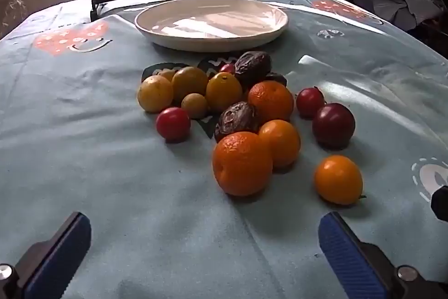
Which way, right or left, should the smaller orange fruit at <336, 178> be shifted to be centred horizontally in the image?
Left.
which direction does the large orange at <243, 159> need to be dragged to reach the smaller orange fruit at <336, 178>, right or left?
Right.
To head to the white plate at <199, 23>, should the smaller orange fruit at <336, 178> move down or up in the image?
Up.
